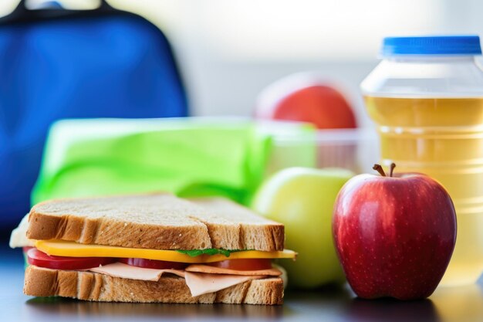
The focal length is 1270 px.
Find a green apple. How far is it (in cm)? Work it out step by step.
Location: (305, 220)
Edge pixels: (296, 167), (316, 286)
Size in pixels = sqrt((316 - 296)^2 + (286 - 167)^2) = 121 px
Real size ≈ 7.0 cm
Distance = focal length * real size / size in pixels = 1270 * 7.0 / 121 = 73.5 cm
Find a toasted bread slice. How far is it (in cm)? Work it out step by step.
Location: (143, 288)
Edge pixels: (25, 283), (282, 295)
Size in pixels = sqrt((282 - 25)^2 + (295 - 283)^2) = 257 px
Real size ≈ 13.7 cm
Distance = focal length * real size / size in pixels = 1270 * 13.7 / 257 = 67.7 cm
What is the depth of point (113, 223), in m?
0.673
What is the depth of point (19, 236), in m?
0.735
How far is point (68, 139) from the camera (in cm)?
83.2
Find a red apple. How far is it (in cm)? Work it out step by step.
Location: (394, 234)
Edge pixels: (379, 166), (403, 299)
Size in pixels = sqrt((403 - 379)^2 + (299 - 166)^2) = 135 px
Real size ≈ 7.1 cm
Distance = focal length * real size / size in pixels = 1270 * 7.1 / 135 = 66.8 cm
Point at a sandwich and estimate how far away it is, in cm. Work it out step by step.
Location: (152, 251)
Edge pixels: (11, 244), (293, 258)
Size in pixels = sqrt((293 - 11)^2 + (258 - 244)^2) = 282 px
Real size ≈ 15.1 cm
Distance = focal length * real size / size in pixels = 1270 * 15.1 / 282 = 68.0 cm
